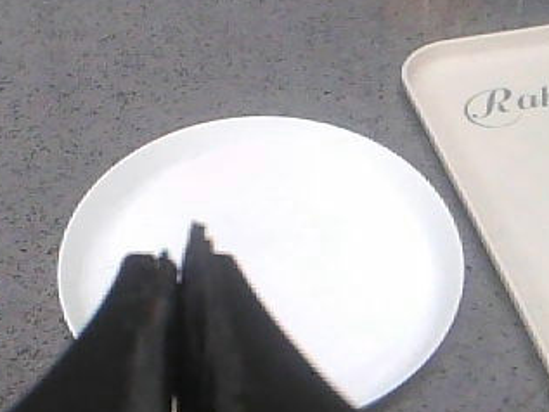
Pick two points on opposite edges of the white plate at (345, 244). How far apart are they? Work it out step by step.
Real span ~ 18.5 cm
Opposite edges: (83, 199), (459, 294)
Apparent span = sqrt((459 - 83)**2 + (294 - 199)**2) = 388 px
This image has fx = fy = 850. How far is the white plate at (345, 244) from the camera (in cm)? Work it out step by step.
Depth = focal length * real span / apparent span = 850 * 18.5 / 388 = 40.5 cm
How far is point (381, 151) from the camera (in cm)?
43.5
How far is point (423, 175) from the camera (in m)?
0.446
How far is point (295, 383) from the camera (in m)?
0.084
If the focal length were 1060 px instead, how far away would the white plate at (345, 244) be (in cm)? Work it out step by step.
Depth = focal length * real span / apparent span = 1060 * 18.5 / 388 = 50.5 cm
